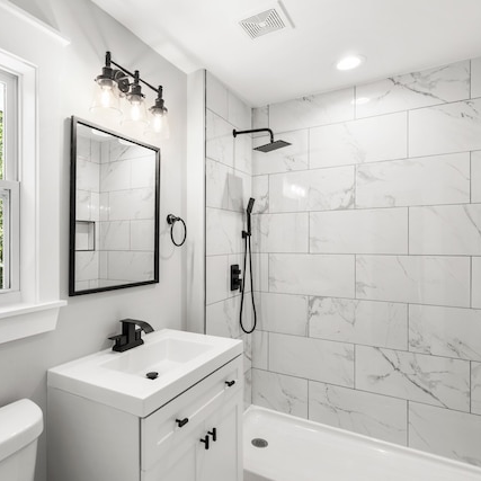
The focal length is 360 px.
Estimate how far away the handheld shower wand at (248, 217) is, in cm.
270.0
